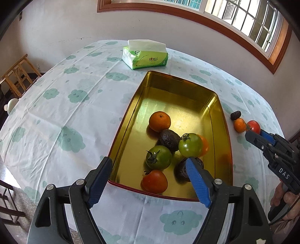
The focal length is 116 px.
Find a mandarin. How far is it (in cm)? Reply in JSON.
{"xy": [160, 121], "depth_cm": 18.9}
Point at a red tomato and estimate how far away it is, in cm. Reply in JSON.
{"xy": [154, 181], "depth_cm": 13.3}
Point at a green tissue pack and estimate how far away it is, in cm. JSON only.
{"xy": [145, 56], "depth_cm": 30.4}
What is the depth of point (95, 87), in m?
0.254
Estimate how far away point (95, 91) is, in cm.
24.7
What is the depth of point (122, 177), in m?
0.155
